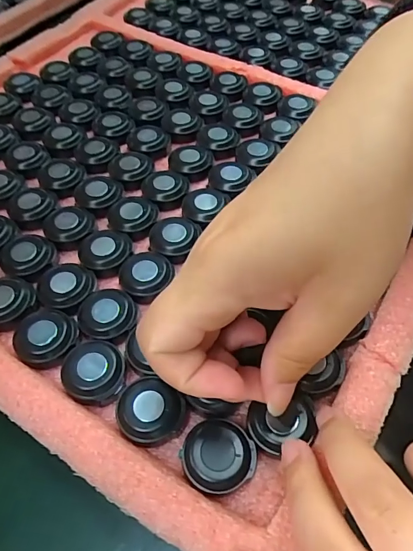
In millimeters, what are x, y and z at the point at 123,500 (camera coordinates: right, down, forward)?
(-32, 87, 161)

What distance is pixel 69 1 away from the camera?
1.472 ft

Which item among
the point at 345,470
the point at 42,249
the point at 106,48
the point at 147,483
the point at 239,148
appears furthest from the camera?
the point at 106,48

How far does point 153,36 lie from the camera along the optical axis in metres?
0.37

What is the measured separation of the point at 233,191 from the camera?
0.868 feet

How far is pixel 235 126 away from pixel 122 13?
20.6 centimetres

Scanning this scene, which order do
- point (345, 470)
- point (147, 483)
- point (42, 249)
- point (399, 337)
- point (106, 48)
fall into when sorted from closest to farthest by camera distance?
point (345, 470) < point (147, 483) < point (399, 337) < point (42, 249) < point (106, 48)

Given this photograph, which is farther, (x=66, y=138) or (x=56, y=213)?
(x=66, y=138)

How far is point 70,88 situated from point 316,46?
0.21 metres

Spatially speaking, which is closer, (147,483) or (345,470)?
(345,470)

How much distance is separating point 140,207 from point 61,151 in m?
0.09

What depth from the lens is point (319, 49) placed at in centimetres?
35.9

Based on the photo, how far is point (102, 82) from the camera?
1.103ft

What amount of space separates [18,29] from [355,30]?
0.33 m

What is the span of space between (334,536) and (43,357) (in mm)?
145

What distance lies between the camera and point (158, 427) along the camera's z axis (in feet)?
0.59

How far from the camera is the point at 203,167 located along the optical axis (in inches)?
10.89

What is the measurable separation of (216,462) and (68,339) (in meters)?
0.09

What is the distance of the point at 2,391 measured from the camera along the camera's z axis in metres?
0.19

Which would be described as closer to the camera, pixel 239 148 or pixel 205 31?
pixel 239 148

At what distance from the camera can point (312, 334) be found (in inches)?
5.84

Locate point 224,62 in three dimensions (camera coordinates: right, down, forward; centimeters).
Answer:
(1.5, -17.9, 34.8)

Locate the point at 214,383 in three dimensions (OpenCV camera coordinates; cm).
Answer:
(0.3, 4.0, 15.2)
